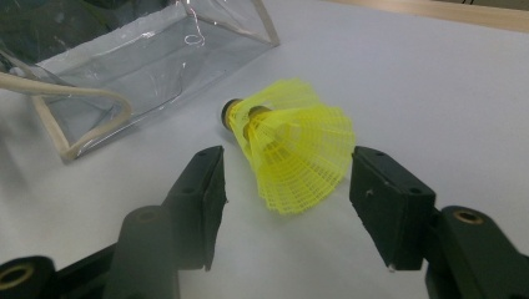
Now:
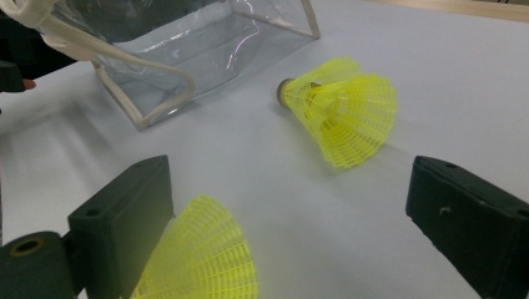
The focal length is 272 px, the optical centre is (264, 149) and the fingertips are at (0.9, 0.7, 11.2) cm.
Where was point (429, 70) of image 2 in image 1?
[395, 84]
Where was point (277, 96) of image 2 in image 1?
[222, 120]
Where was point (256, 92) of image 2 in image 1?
[204, 112]
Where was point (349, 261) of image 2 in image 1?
out of view
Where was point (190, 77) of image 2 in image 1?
[123, 99]
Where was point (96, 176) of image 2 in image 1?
[3, 226]
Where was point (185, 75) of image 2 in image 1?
[117, 97]
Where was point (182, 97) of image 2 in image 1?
[117, 122]
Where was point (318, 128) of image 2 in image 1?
[265, 162]
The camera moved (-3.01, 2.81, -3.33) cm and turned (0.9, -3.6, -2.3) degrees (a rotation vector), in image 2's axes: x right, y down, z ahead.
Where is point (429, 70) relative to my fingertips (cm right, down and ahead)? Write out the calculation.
In image 1: (395, 84)
Lens distortion: small
With the camera's turn undone = (395, 84) rotated by (-0.9, 3.6, 2.3) degrees = (419, 92)
Disparity in y = 92 - 70 = 22 px
Pixels from centre = 92 - 149 = -57 px
Depth = (focal length * move down - pixels from centre * move ahead) / disparity = (272 * 2.81 - (-57) * (-3.33)) / 22 = (764.32 - 189.81) / 22 = 574.51 / 22 = 26.1 cm
Right of the camera: about 16.1 cm
Down from the camera: about -7.6 cm
From the fingertips = (right, down, depth) - fingertips = (16.1, -7.6, 26.1) - (0.9, 0.7, 11.2) = (15.2, -8.3, 14.9) cm
Between the fingers? no
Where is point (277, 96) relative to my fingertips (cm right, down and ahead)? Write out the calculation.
In image 1: (222, 120)
Lens distortion: small
With the camera's turn undone = (222, 120) rotated by (-0.9, 3.6, 2.3) degrees = (240, 123)
Disparity in x = 240 - 277 = -37 px
Pixels from centre = 240 - 264 = -24 px
Depth = (focal length * move right - pixels from centre * move ahead) / disparity = (272 * (-3.01) - (-24) * (-3.33)) / (-37) = (-818.72 - 79.92) / (-37) = -898.64 / (-37) = 24.3 cm
Right of the camera = (x - centre x) * depth / focal length = (277 - 264) * 24.3 / 272 = 1.2 cm
Down from the camera = (y - centre y) * depth / focal length = (96 - 149) * 24.3 / 272 = -4.7 cm
From the fingertips = (right, down, depth) - fingertips = (1.2, -4.7, 24.3) - (0.9, 0.7, 11.2) = (0.3, -5.4, 13.1) cm
Between the fingers? no
